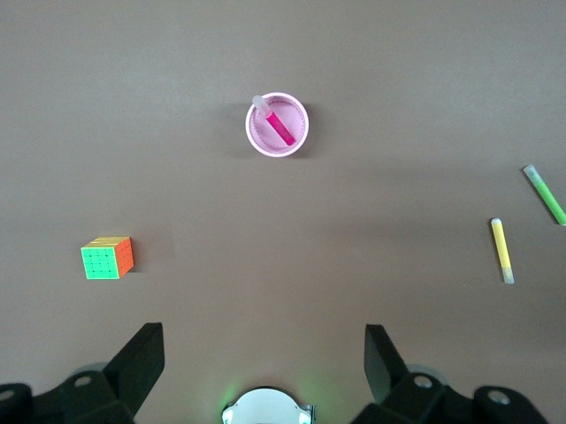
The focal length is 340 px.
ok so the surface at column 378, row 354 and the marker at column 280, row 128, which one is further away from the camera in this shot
marker at column 280, row 128
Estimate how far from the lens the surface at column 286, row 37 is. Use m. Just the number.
0.543
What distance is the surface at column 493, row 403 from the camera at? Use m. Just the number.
0.093
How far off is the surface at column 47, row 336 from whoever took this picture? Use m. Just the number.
0.700
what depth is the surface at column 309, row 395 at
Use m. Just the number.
0.722
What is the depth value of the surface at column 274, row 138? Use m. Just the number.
0.575
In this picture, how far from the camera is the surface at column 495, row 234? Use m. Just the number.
0.614
